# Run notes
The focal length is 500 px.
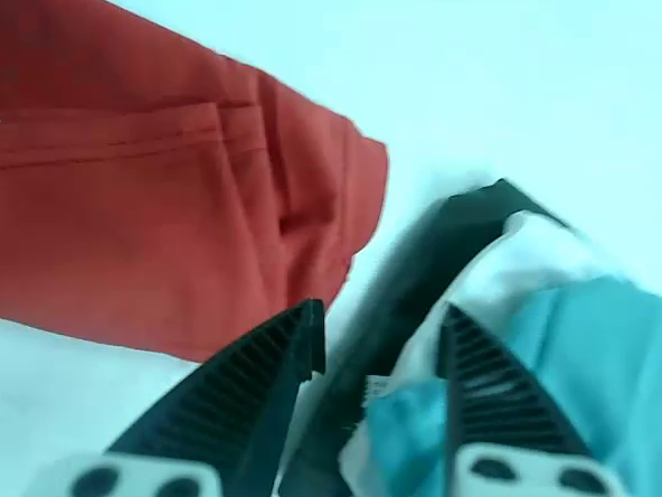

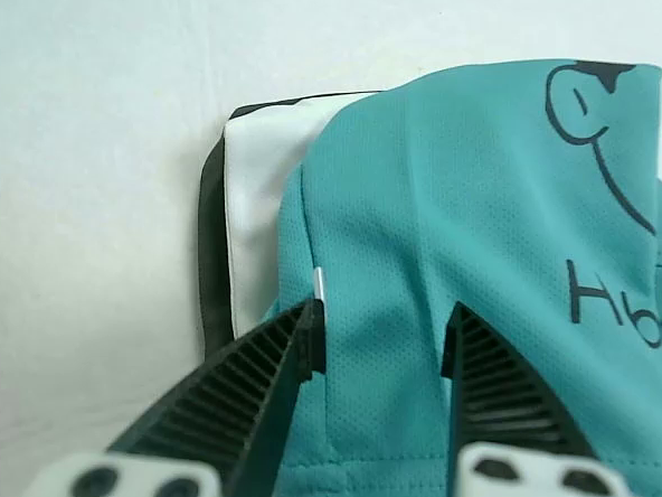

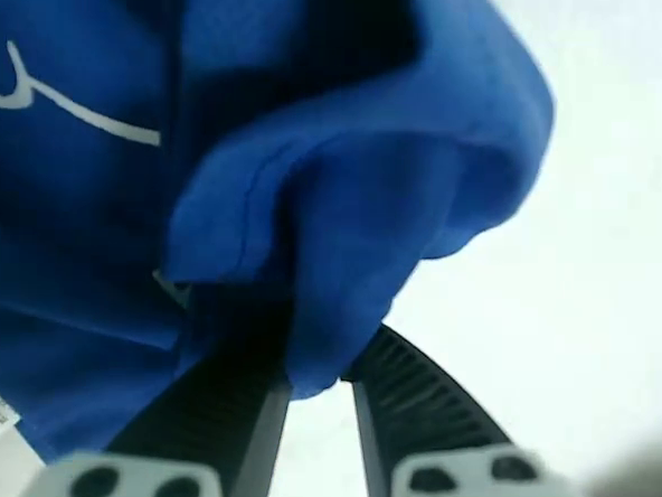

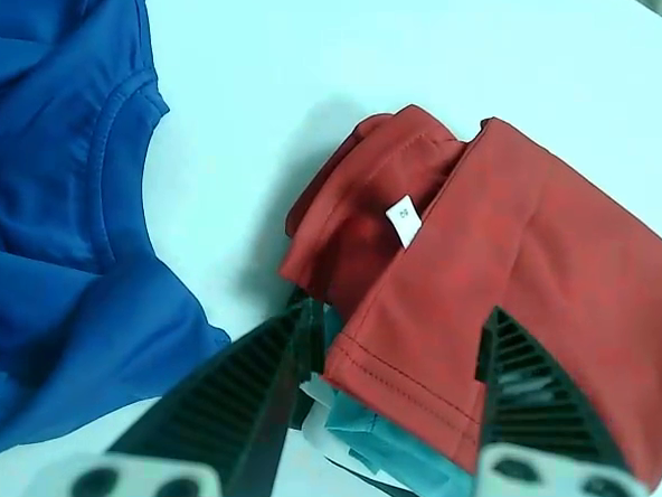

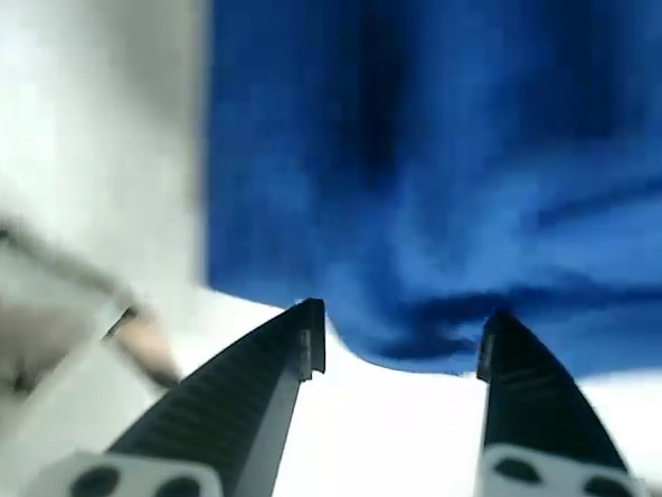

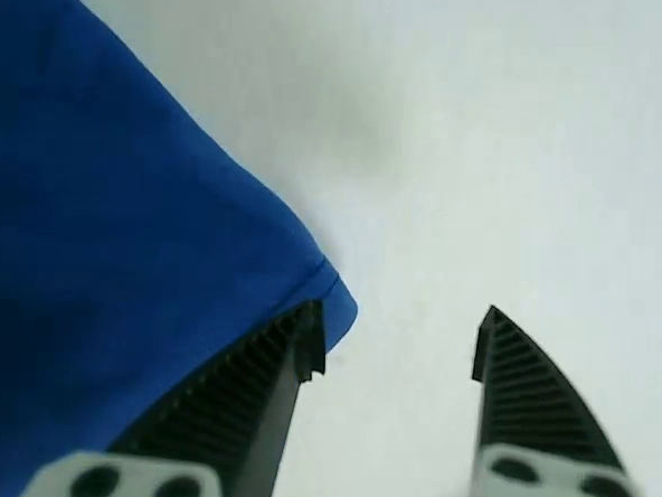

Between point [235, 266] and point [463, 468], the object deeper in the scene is point [463, 468].
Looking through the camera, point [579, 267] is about 19.8 cm away.
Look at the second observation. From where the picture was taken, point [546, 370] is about 13.1 cm away.
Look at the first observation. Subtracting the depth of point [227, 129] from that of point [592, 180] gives 7.5 cm.
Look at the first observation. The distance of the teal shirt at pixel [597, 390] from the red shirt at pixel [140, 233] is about 17.0 cm.
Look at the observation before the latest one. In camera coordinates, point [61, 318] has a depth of 19.4 cm.
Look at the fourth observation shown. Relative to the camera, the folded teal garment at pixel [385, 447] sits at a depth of 19.9 cm.
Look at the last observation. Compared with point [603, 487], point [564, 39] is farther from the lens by 11.7 cm.
